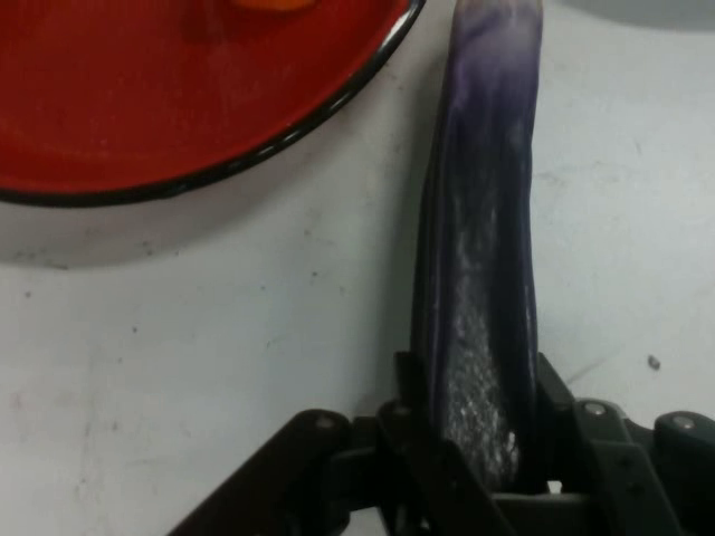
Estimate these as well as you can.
[INFO] line length the long purple eggplant seen at <486, 256> to the red plate seen at <168, 101> (cm): 14.2
[INFO] line length the spot at <597, 140> to the spot at <694, 449> (cm): 13.7
[INFO] line length the spot at <76, 236> to the spot at <110, 250> (cm): 1.4
[INFO] line length the spot at <573, 411> to the spot at <120, 107> (cm): 19.4
[INFO] depth reading for the spot at <597, 140> (cm): 23.8
[INFO] the long purple eggplant seen at <486, 256> range from camera (cm): 16.9
